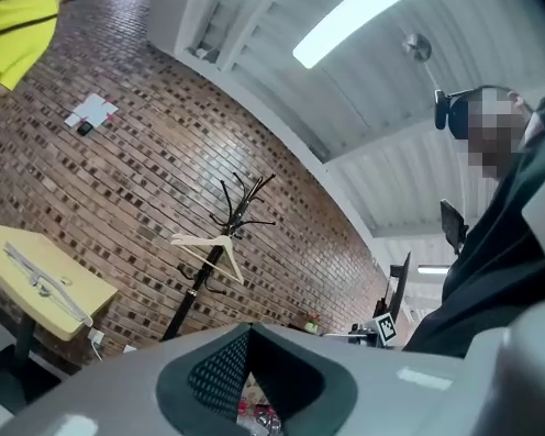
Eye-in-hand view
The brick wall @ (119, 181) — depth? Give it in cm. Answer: 76.1
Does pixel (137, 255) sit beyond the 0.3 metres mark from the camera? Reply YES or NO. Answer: YES.
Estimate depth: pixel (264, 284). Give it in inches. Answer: 48.7
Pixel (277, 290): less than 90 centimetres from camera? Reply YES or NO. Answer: NO.
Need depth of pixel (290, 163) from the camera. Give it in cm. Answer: 163.9
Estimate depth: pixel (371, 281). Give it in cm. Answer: 240.7
